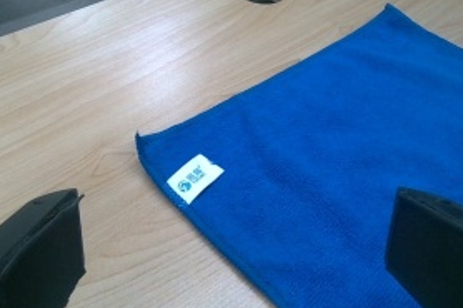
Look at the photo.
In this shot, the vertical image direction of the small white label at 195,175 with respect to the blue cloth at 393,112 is down.
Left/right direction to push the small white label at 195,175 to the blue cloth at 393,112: right.
